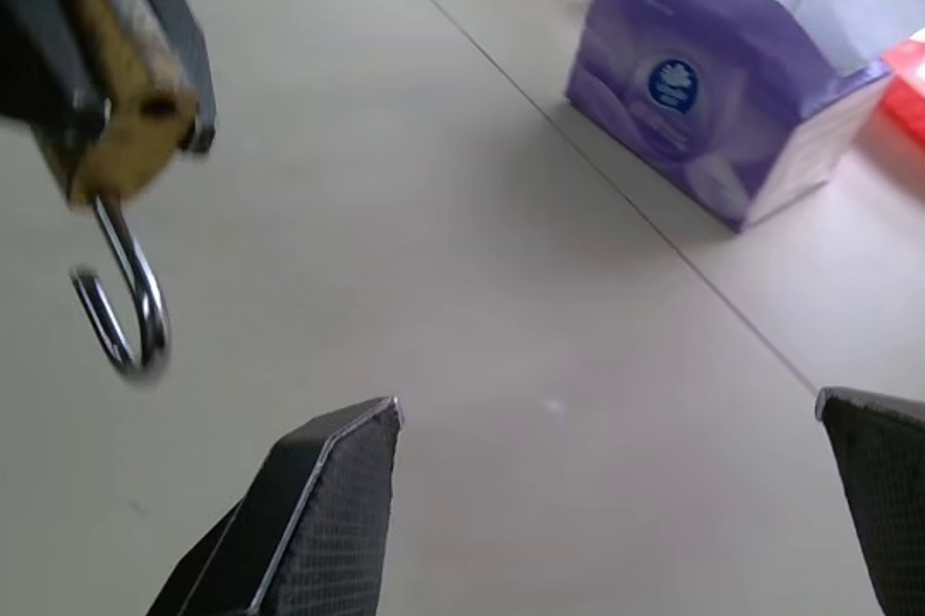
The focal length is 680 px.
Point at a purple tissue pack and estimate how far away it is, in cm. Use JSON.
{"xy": [697, 69], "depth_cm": 28.5}
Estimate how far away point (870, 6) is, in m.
0.270
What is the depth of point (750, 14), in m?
0.276
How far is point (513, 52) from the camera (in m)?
0.362
